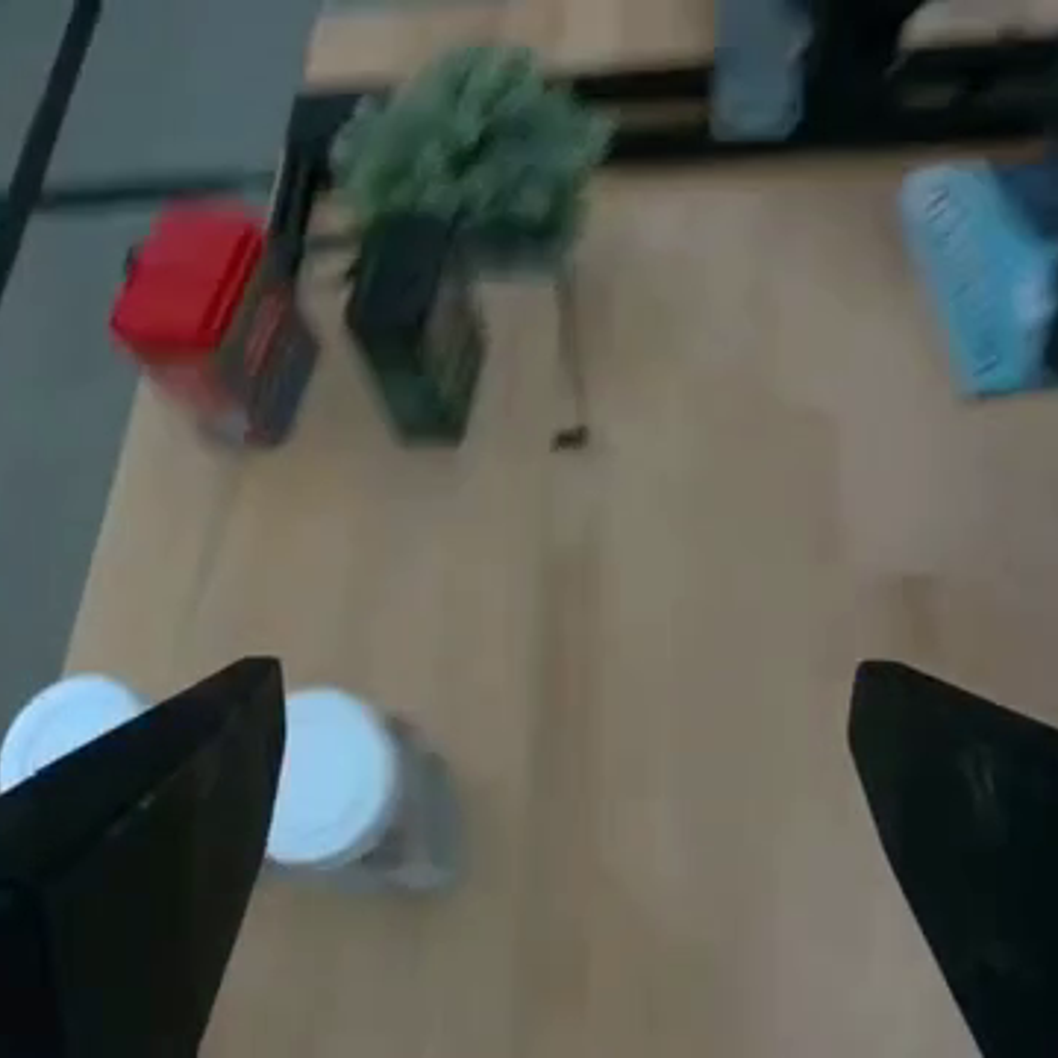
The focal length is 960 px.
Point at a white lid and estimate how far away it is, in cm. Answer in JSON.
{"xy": [339, 783], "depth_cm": 24.0}
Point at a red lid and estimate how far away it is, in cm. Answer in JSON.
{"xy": [201, 251], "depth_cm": 36.2}
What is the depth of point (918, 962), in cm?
42.0
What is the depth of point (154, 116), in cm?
186.7
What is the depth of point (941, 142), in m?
0.597
